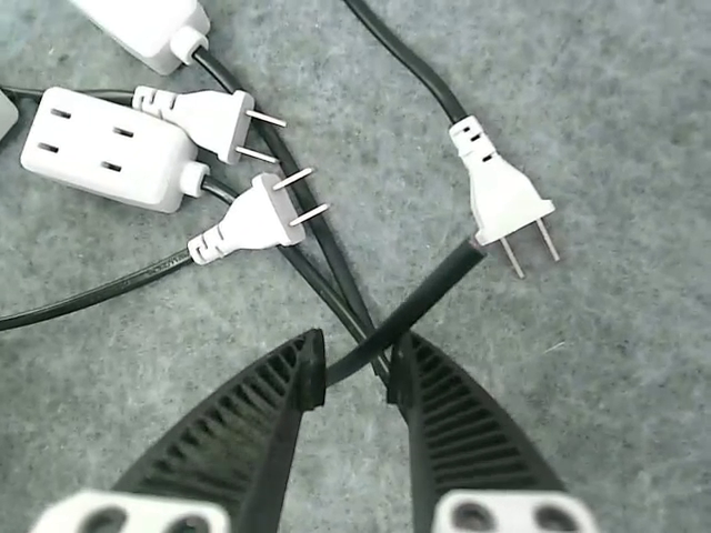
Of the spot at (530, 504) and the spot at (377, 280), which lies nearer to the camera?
spot at (530, 504)
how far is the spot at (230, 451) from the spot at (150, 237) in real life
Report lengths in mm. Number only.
111
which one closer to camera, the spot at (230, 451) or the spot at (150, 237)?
spot at (230, 451)
